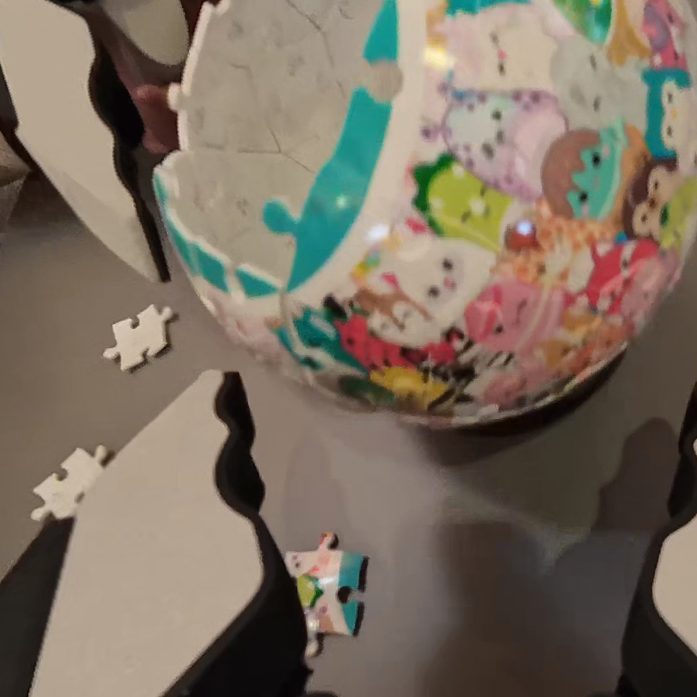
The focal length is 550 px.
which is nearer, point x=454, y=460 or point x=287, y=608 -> point x=287, y=608
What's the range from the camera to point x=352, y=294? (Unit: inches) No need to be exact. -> 4
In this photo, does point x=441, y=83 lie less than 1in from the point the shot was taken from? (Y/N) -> N.
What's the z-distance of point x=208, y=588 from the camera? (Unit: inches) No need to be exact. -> 3
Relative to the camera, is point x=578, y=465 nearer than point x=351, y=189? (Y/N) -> N.
